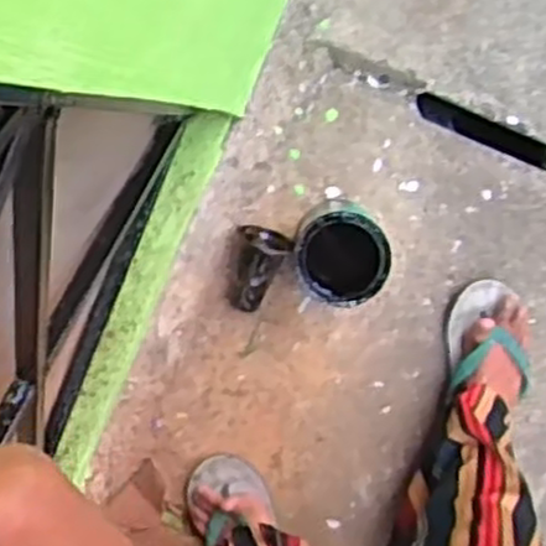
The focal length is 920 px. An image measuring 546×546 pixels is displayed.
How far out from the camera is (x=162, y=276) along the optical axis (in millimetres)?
1016

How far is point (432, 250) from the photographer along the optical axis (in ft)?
3.397

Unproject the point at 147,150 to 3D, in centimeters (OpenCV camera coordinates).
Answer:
(-11.3, -11.1, 84.5)

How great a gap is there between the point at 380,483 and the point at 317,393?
12.8 centimetres

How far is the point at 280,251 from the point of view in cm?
103.1

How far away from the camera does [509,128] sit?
1033 millimetres

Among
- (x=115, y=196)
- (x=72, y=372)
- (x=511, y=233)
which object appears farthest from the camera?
(x=511, y=233)

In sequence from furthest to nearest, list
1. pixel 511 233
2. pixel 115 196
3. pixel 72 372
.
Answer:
pixel 511 233
pixel 72 372
pixel 115 196

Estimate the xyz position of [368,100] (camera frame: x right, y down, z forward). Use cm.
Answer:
(10.6, -19.2, 102.0)

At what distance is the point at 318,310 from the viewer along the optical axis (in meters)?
1.049

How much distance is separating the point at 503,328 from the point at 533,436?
155 millimetres

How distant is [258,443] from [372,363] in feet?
0.555

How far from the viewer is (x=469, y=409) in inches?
38.29

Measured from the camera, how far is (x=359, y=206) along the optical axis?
1.030 metres

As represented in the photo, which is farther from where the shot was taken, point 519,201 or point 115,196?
point 519,201

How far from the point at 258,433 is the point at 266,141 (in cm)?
34.5

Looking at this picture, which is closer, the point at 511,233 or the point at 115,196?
the point at 115,196

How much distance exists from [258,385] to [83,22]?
79.9cm

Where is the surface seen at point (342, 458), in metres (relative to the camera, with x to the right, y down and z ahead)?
(0.082, 0.219, 1.092)

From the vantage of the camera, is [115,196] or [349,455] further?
[349,455]

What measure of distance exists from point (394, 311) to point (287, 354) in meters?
0.135

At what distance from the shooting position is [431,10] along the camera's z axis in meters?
0.999

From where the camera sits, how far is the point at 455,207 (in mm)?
1029
